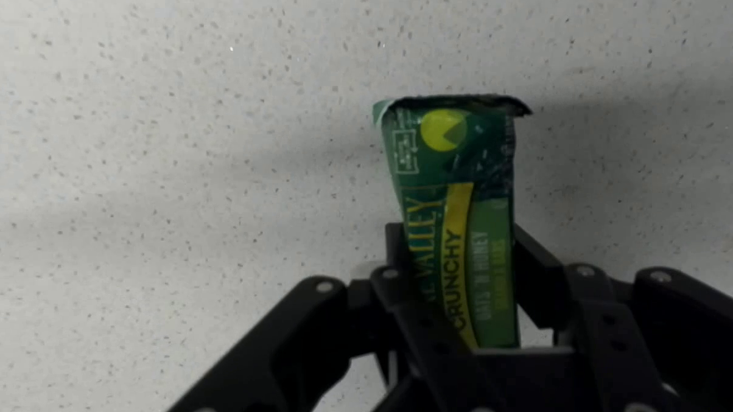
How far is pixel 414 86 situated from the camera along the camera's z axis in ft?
0.801

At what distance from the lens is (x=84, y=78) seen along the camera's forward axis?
0.235m

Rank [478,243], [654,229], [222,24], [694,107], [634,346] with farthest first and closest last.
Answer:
[654,229] > [694,107] > [222,24] > [478,243] > [634,346]

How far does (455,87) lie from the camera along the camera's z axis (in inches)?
9.67

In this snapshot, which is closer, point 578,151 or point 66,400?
point 578,151

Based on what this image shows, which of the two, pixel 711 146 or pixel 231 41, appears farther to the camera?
pixel 711 146

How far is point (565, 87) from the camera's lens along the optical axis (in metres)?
0.248

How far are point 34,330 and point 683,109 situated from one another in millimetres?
427

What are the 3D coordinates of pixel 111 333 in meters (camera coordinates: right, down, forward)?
(-0.169, 0.085, 0.298)

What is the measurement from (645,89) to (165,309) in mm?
323

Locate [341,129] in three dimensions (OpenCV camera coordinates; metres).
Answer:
(-0.014, -0.043, 0.251)

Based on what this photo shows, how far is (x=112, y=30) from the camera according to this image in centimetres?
22.6

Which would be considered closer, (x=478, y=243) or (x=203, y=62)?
(x=478, y=243)

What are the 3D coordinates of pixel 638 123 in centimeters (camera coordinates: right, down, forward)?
(16.0, -4.8, 25.9)

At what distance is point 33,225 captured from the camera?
265mm

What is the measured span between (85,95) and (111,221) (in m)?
0.074

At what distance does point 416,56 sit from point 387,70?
0.017m

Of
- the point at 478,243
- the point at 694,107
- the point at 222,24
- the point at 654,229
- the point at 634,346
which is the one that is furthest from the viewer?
the point at 654,229

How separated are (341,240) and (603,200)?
6.56 inches

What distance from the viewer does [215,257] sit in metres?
0.280

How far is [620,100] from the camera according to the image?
9.95 inches

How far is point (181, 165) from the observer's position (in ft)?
0.838

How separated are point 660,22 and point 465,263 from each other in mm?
198
